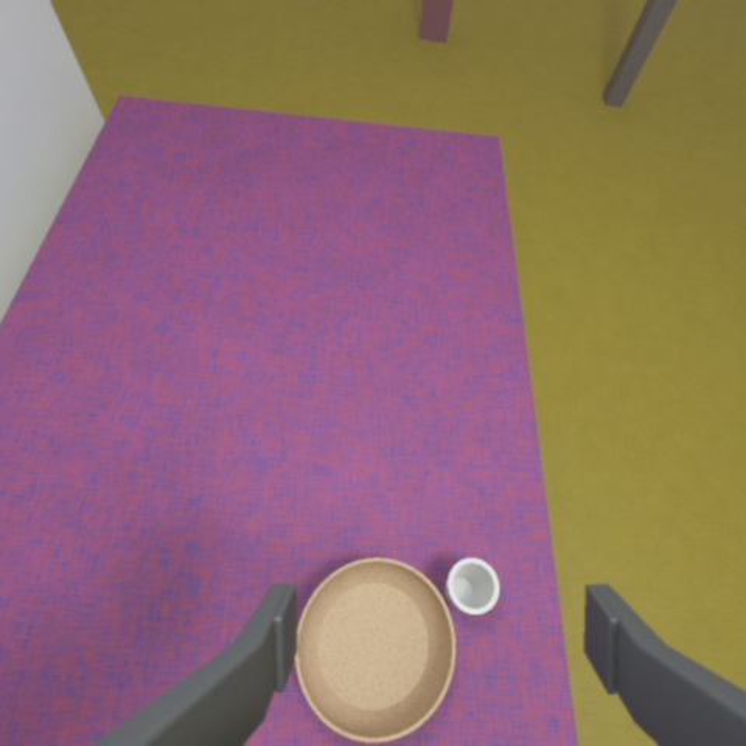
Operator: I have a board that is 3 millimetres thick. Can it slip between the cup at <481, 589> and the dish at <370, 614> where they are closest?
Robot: yep
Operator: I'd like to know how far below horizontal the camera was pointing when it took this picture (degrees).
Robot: 61
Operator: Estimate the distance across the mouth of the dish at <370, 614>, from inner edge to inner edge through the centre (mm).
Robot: 130
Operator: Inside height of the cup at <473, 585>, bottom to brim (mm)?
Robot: 54
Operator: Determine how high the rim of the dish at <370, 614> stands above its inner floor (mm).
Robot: 41
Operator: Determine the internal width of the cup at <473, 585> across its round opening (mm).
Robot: 38
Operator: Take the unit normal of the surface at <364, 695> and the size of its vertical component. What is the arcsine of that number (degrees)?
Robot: 90
